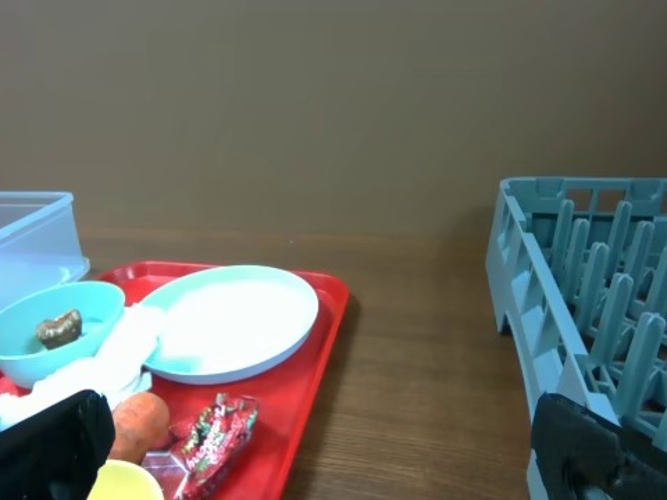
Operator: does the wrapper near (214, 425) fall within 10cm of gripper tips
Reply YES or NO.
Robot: NO
